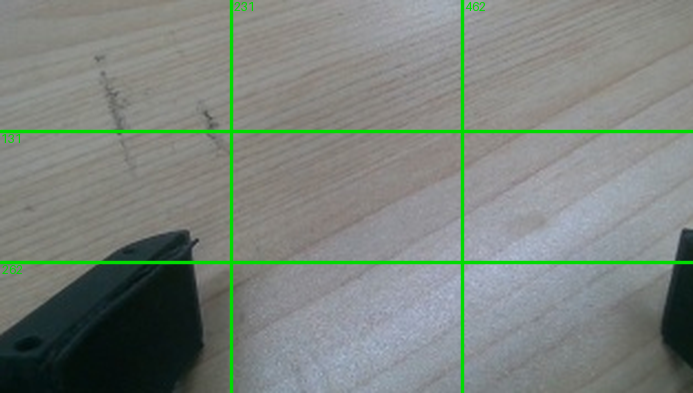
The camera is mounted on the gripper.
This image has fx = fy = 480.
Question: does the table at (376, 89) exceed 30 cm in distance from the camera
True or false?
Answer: False

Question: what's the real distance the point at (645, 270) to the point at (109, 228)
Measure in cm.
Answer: 12

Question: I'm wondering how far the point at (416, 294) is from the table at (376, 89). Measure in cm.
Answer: 6

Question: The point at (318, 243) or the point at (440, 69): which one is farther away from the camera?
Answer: point at (440, 69)

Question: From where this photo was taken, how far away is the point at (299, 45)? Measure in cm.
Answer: 13

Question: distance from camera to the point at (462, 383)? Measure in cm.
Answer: 9

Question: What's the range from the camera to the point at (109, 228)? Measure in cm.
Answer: 11

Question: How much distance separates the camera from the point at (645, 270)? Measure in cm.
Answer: 10

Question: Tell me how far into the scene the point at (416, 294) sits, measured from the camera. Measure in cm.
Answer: 10

